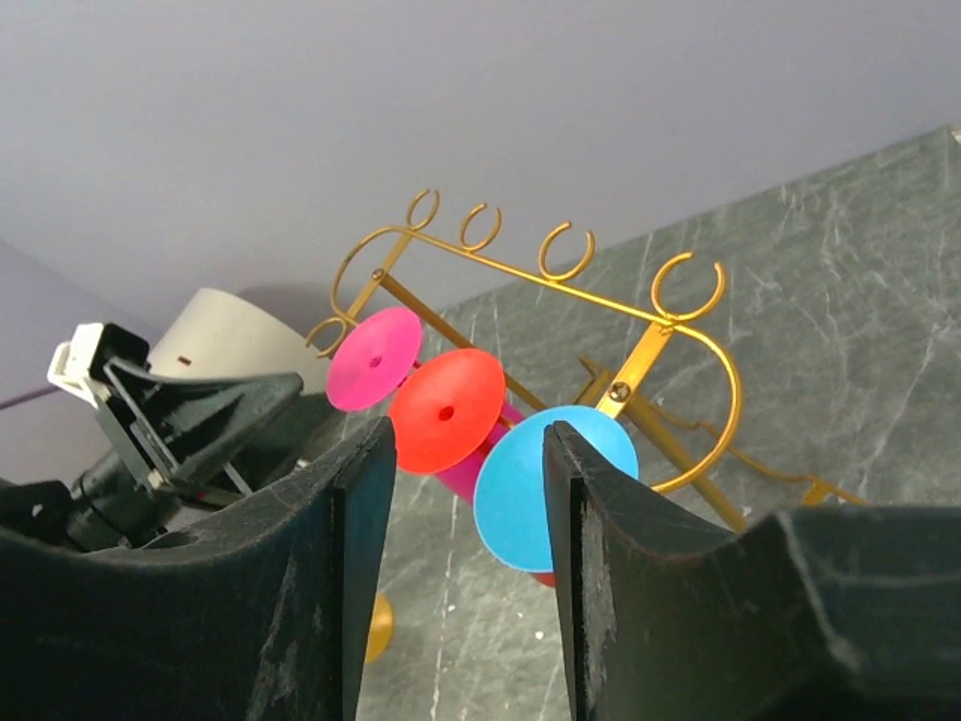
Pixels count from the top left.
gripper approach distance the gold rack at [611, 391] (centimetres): 7.3
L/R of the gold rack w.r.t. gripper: right
